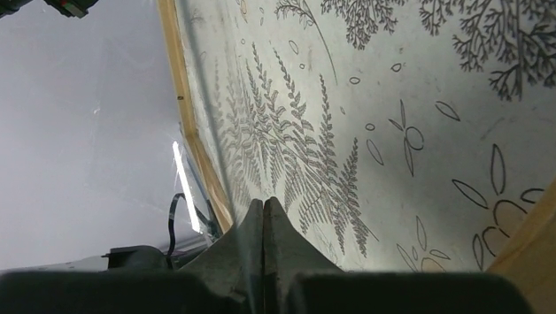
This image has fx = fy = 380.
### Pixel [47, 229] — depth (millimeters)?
Approx. 671mm

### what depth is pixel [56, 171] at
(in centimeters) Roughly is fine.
Approx. 63cm

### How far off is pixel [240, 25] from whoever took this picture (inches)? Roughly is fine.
Approx. 8in

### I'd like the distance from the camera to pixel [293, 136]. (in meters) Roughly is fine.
Approx. 0.18m

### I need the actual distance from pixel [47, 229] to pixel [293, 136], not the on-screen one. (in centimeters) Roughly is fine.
Approx. 66cm

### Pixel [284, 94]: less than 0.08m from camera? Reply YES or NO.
NO

